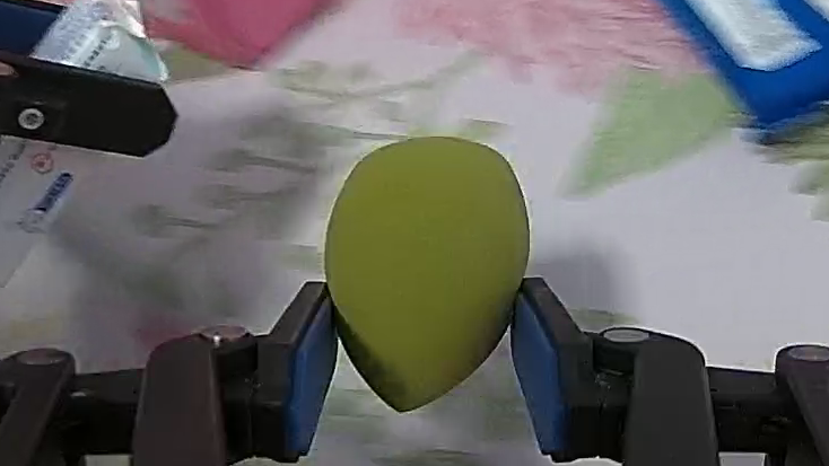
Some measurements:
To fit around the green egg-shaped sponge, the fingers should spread 3.2 centimetres.
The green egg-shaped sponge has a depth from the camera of 13.3 centimetres.
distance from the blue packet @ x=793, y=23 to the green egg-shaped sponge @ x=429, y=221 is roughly 16.0 centimetres
